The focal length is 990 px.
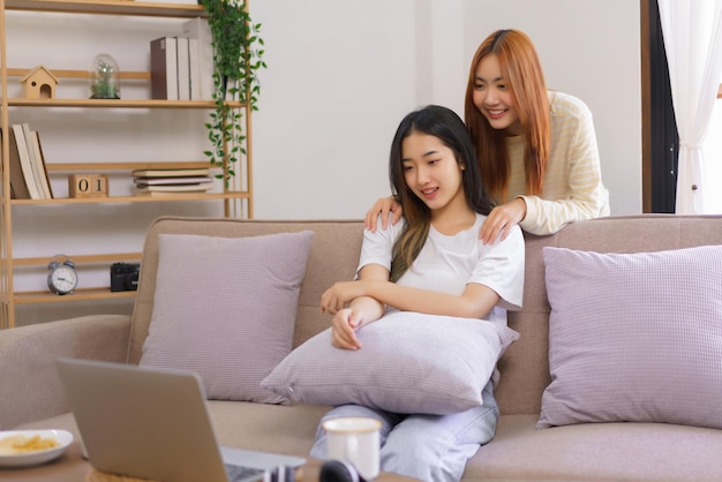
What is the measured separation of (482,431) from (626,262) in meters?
0.50

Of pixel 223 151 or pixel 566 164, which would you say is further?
pixel 223 151

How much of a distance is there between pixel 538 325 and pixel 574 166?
49cm

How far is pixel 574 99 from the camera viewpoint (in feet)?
8.74

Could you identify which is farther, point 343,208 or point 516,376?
point 343,208

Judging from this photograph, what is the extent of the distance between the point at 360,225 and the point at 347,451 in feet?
4.10

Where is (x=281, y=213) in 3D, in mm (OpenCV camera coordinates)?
(-343, -118, 4289)

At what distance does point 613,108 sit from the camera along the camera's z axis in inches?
142

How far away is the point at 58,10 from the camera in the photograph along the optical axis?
3.77m

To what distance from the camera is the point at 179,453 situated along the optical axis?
130cm

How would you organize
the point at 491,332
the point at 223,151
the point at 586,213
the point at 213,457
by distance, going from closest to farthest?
the point at 213,457, the point at 491,332, the point at 586,213, the point at 223,151

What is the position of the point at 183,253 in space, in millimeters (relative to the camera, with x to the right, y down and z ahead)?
(-445, 30, 2482)

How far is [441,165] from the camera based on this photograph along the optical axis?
2305 millimetres

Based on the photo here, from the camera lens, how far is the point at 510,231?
2230 mm

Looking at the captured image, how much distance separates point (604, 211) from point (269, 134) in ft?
6.26

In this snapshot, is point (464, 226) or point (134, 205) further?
point (134, 205)

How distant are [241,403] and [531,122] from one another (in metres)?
1.01

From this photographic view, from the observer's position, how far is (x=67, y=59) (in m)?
3.89

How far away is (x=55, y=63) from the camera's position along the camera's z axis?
3.88m

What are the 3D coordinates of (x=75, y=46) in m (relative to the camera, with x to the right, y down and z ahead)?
(-1.13, -0.77, 3.90)

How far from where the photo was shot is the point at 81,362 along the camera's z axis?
1359 mm

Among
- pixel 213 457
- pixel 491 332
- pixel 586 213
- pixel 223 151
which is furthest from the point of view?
pixel 223 151

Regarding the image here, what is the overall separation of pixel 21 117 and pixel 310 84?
4.01ft
